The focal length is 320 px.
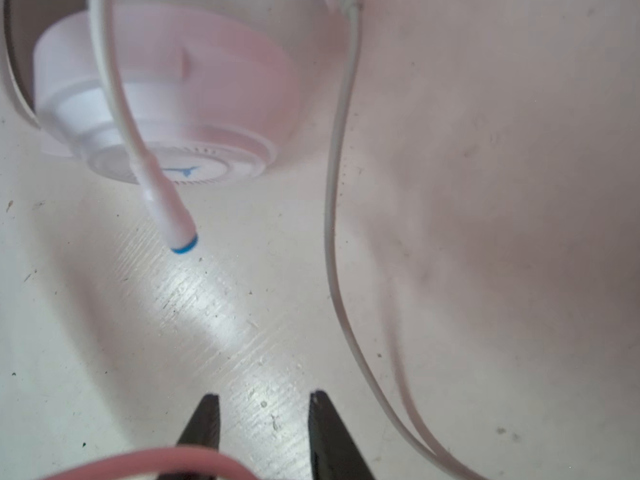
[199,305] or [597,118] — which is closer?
[597,118]

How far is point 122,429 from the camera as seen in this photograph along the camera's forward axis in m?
0.198

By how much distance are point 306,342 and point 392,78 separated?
12.8 cm

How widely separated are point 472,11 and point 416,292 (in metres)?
0.118

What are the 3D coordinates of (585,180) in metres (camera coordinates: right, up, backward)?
(0.101, 0.022, -0.146)

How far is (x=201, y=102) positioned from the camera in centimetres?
8.9

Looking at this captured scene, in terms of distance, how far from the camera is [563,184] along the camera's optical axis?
147mm

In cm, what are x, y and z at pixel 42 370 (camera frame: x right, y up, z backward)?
(-20.7, -9.2, -21.3)

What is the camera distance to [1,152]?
21.5 centimetres

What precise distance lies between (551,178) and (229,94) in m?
0.132

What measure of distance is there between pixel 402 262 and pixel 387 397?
6.0cm

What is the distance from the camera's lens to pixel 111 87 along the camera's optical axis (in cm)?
6.3

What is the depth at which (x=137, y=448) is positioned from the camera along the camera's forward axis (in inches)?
7.73

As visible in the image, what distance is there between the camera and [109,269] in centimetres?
19.6

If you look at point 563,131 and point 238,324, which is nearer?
point 563,131

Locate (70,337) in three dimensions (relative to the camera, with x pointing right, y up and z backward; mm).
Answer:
(-178, -65, -206)

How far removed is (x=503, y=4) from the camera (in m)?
0.148

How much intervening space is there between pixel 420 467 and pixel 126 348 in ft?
0.579

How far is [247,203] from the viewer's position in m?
0.175

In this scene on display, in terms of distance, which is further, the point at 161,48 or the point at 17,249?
the point at 17,249

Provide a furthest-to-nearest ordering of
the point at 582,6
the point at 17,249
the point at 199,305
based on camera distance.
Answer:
the point at 17,249 → the point at 199,305 → the point at 582,6

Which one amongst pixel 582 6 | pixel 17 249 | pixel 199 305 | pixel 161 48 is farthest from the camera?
pixel 17 249

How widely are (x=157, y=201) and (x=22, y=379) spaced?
256 mm
